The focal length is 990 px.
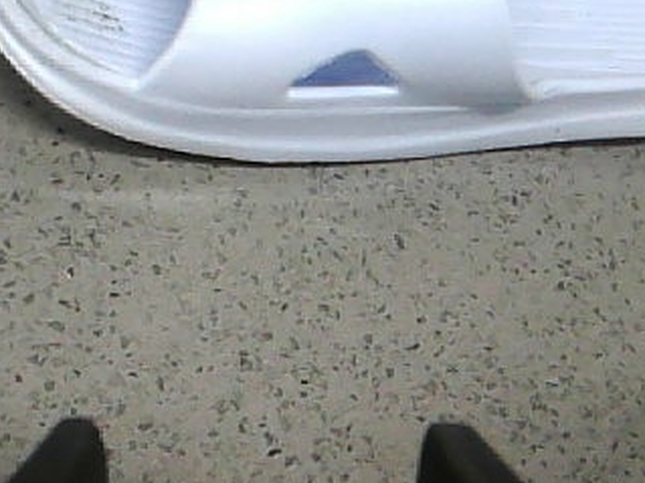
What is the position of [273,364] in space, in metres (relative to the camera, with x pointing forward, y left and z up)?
(0.243, 0.012, -0.030)

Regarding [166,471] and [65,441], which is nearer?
[65,441]

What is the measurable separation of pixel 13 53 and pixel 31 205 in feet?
0.121

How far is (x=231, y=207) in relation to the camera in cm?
26.0

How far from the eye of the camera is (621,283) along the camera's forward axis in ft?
0.973

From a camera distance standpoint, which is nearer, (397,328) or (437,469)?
(437,469)

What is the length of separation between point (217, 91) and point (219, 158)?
0.099ft

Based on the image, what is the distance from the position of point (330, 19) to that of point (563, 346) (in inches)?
4.36

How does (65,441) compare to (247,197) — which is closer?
(65,441)

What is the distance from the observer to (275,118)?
25.2cm

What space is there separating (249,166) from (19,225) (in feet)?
0.211

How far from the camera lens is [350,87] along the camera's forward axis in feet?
0.838

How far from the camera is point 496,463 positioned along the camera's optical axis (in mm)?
105

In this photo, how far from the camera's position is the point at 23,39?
0.226 m

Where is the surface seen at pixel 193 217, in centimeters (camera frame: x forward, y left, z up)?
(25.5, 3.3, 0.6)

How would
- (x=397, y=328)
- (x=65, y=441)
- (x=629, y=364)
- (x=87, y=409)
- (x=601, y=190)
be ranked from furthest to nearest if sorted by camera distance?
(x=601, y=190) > (x=629, y=364) > (x=397, y=328) > (x=87, y=409) > (x=65, y=441)

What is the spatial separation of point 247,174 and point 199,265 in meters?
0.032

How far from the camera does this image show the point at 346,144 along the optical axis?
269mm

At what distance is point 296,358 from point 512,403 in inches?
2.35

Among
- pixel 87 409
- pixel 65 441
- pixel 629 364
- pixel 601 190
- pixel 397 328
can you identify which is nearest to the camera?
pixel 65 441

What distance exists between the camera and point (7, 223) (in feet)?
0.772

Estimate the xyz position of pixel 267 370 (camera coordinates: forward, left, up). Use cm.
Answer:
(24.2, 1.3, -3.1)

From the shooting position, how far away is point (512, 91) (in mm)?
268
